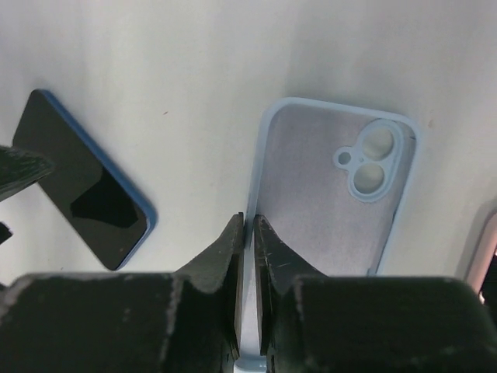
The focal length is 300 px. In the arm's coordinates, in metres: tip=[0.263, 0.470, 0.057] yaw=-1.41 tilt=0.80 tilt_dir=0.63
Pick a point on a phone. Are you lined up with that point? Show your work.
Phone: pixel (107, 211)
Going straight down, the gripper lands at: (278, 204)
Offset right in the image ≈ -0.134 m
Offset up in the image ≈ -0.016 m
Image right, in the arm's axes = (cos(yaw), sin(yaw)) = (cos(-1.41), sin(-1.41)) = (0.160, -0.987)
Image up, in the arm's axes = (-sin(yaw), cos(yaw)) = (0.987, 0.160)
Move = offset right · image right + offset up · image up = -0.134 · (0.160, -0.987) + (-0.016) · (0.987, 0.160) = (-0.037, 0.130) m
New position = tip + move = (0.263, 0.470) + (-0.037, 0.130) = (0.226, 0.600) m
Distance to move = √((-0.037)² + 0.130²) = 0.135 m
Lined up (within 0.02 m)? 0.135 ≥ 0.02, so no
